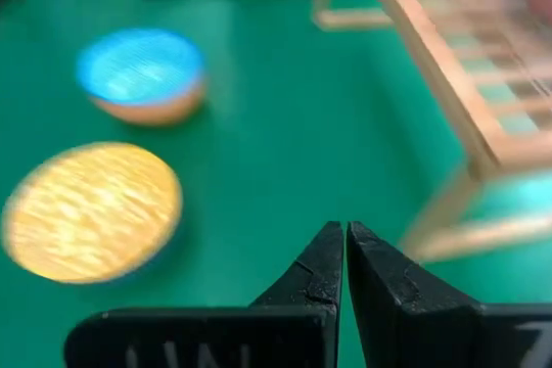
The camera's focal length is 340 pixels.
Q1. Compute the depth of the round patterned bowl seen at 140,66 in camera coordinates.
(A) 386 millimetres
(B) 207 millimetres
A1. A

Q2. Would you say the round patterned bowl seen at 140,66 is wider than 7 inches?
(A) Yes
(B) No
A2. B

